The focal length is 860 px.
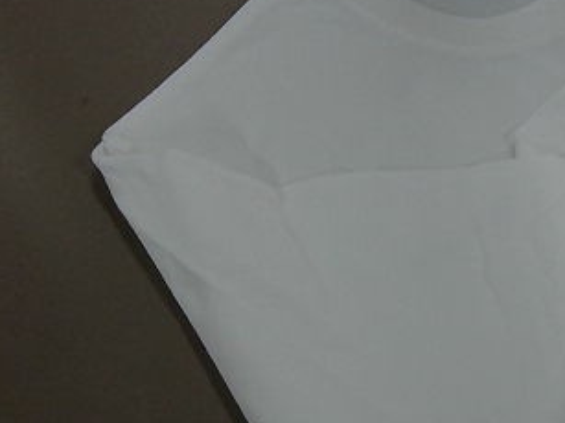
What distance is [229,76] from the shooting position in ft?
1.538

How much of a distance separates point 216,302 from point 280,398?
0.056 meters

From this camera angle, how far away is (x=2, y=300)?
426 millimetres

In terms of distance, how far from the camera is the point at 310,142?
0.453 metres

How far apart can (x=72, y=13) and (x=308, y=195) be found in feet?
0.545

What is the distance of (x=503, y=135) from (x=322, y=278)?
0.415ft

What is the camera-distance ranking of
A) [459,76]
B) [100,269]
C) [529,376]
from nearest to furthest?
[529,376] → [100,269] → [459,76]

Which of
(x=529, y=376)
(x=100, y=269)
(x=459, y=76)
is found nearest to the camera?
(x=529, y=376)

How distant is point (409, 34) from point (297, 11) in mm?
64

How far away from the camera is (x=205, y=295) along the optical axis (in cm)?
42.3

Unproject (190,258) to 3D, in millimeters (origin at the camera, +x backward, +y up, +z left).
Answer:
(-430, -23, 45)

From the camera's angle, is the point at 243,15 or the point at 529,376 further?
the point at 243,15

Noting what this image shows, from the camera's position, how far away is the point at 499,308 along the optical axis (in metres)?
0.412

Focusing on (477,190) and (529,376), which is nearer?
(529,376)

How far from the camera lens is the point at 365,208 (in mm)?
438

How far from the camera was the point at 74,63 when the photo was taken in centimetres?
47.6

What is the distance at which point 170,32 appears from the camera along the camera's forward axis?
1.581ft

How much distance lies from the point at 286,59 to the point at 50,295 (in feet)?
0.566

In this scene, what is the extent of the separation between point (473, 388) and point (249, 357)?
108mm

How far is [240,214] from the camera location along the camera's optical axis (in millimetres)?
439

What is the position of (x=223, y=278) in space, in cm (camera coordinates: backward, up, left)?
(-42.6, -3.3, 2.8)

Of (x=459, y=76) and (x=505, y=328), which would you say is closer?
(x=505, y=328)

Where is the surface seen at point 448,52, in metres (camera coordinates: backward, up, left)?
(-0.473, 0.089, -0.092)
